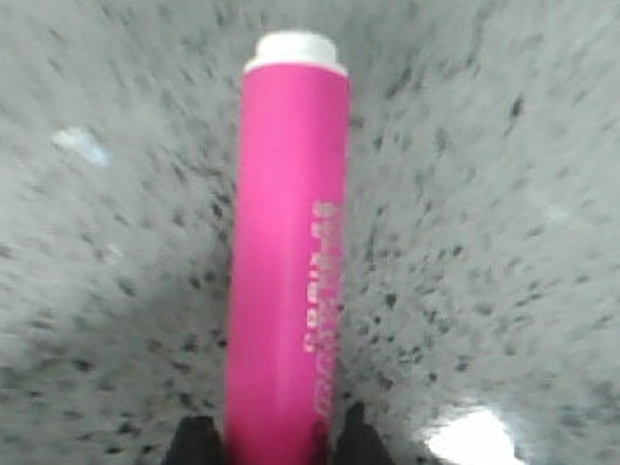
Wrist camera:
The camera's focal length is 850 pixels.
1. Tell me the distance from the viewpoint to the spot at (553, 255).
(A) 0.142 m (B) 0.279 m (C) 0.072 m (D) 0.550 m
(A)
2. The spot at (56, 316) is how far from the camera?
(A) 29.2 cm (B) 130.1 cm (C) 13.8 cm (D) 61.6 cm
(C)
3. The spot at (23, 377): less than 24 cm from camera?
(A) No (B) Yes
(B)
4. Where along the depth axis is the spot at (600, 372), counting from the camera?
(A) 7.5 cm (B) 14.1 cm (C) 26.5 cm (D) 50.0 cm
(B)
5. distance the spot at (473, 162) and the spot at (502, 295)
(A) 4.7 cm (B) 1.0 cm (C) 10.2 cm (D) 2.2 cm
(D)
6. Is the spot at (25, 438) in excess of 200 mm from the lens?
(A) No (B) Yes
(A)
